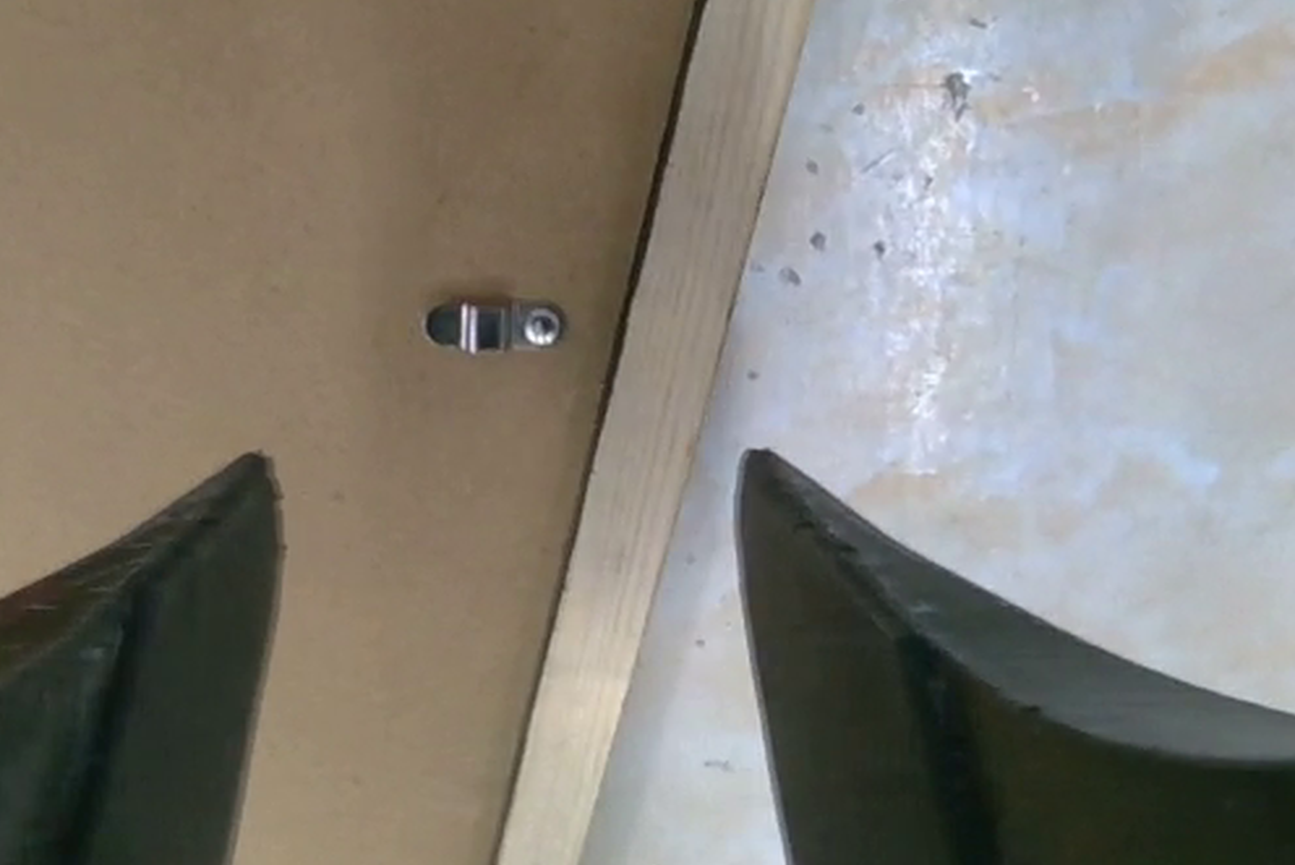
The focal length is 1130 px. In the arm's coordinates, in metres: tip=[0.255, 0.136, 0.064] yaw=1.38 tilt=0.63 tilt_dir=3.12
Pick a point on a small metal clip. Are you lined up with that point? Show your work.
Small metal clip: at (471, 325)
Where the gripper would land, going straight down: (544, 371)
Error right in the picture ≈ -0.012 m
Error up in the picture ≈ 0.009 m
Picture right, in the arm's axes = (cos(yaw), sin(yaw)) = (cos(1.38), sin(1.38)) = (0.190, 0.982)
Picture up, in the arm's axes = (-sin(yaw), cos(yaw)) = (-0.982, 0.190)
Move = error right * picture right + error up * picture up = -0.012 * (0.190, 0.982) + 0.009 * (-0.982, 0.190) = (-0.011, -0.010) m
New position = tip + move = (0.255, 0.136) + (-0.011, -0.010) = (0.244, 0.126) m
Length of the move = sqrt((-0.011)^2 + (-0.010)^2) = 0.015 m
Lined up (within 0.02 m)? 0.015 < 0.02, so yes
